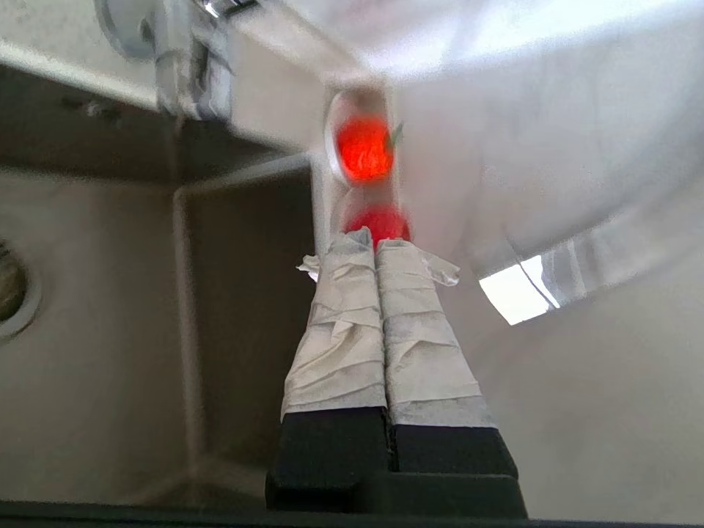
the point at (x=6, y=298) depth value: 42.6 cm
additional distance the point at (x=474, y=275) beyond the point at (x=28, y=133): 24.4 cm
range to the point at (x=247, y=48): 43.4 cm
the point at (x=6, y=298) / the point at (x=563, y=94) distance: 60.6 cm
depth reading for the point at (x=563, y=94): 53.7 cm
